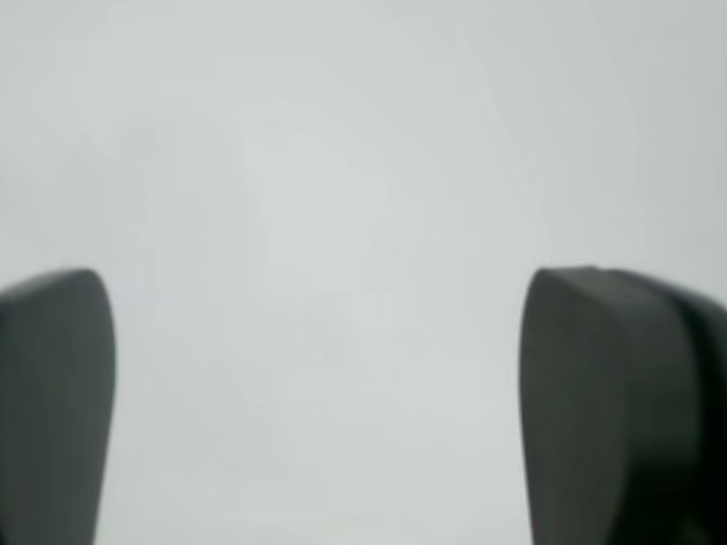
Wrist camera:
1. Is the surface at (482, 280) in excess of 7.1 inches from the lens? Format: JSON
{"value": true}
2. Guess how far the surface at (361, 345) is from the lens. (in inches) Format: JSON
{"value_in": 9}
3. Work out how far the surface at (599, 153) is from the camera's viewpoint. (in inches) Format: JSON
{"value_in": 9}
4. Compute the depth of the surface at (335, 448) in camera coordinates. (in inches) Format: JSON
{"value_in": 9}
